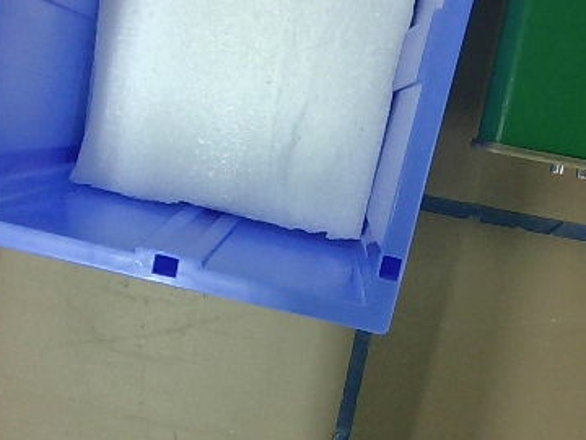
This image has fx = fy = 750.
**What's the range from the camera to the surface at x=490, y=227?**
About 45.6 centimeters

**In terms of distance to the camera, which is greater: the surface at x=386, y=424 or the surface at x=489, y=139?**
The surface at x=386, y=424

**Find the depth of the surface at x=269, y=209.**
About 42.5 centimeters

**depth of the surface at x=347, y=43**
About 41.1 centimeters

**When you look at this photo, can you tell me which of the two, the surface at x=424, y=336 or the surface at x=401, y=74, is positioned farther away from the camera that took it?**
The surface at x=424, y=336

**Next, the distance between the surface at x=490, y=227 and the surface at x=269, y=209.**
About 13.8 centimeters

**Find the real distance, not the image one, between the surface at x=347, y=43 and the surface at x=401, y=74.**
About 3.7 centimeters

